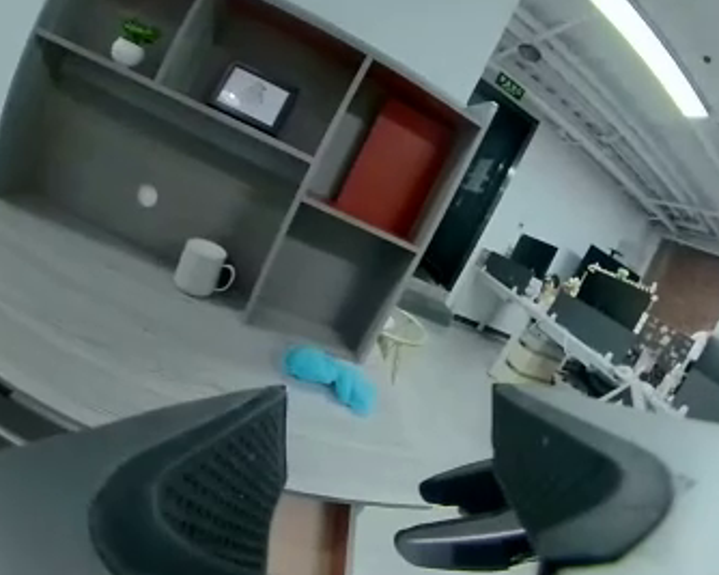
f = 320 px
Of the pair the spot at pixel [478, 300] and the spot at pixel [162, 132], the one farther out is the spot at pixel [478, 300].
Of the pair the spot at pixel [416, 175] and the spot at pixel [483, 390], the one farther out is the spot at pixel [483, 390].
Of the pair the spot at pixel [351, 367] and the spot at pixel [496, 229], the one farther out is the spot at pixel [496, 229].
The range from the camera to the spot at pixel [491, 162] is 3.52 m.
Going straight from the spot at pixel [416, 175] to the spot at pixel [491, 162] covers 3.45 m.
